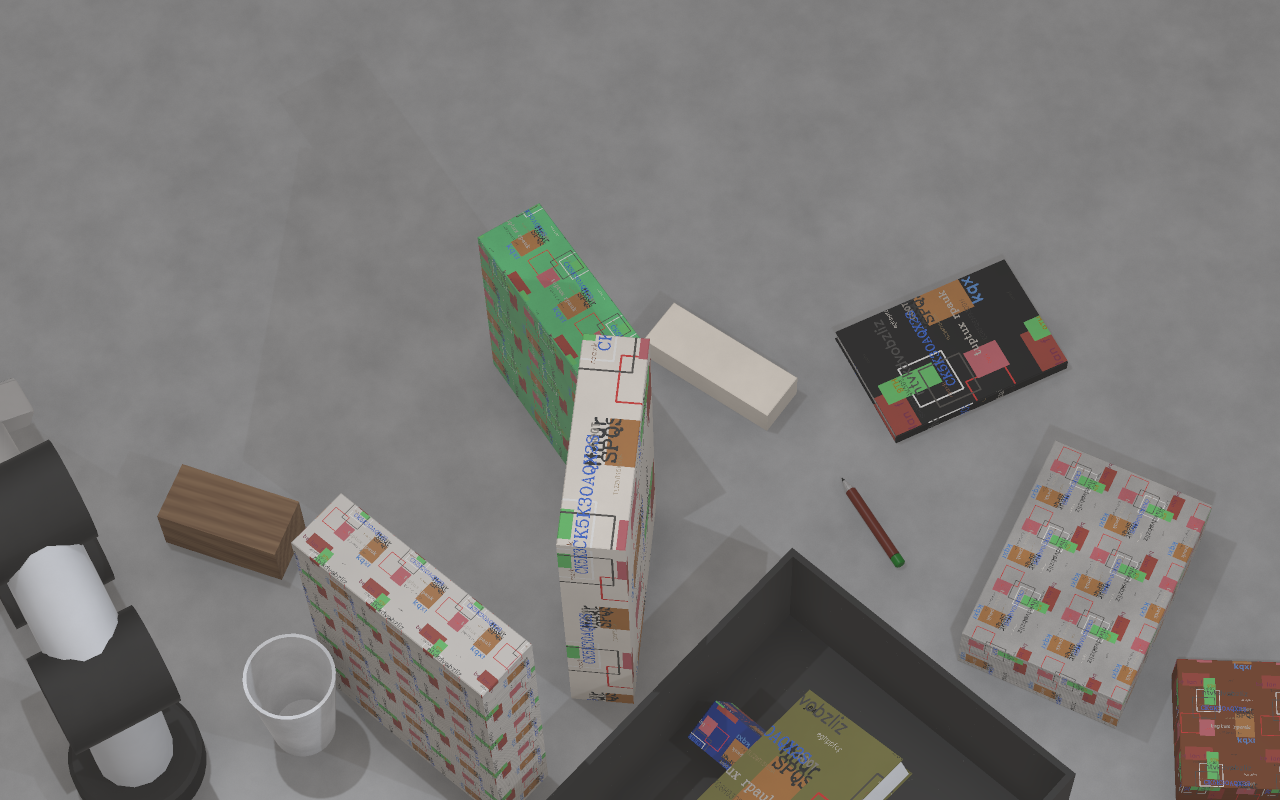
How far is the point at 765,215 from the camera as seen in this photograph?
2.907 meters

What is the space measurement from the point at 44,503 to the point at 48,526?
1.8 cm

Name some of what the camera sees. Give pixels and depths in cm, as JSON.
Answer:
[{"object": "block", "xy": [721, 366], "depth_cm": 279.9}, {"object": "box", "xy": [607, 517], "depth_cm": 242.6}]

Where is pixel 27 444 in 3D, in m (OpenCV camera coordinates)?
(-0.546, 0.040, 2.809)

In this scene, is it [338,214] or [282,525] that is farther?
[338,214]

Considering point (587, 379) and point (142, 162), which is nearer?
point (587, 379)

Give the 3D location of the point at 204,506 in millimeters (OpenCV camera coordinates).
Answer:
(-376, 92, 2719)

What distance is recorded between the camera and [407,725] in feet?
8.582

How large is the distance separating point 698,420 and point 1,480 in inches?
26.01

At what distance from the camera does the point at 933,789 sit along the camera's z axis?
2.634 metres

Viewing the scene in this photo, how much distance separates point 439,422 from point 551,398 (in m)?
0.148

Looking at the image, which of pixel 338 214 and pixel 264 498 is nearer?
pixel 264 498

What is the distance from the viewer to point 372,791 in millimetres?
2647

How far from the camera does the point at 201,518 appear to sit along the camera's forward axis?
271.4 centimetres

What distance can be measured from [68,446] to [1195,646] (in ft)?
3.299

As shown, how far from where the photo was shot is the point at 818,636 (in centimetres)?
269.9

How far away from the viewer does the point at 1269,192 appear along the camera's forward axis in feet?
9.541

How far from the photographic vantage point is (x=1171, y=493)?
269.9 cm
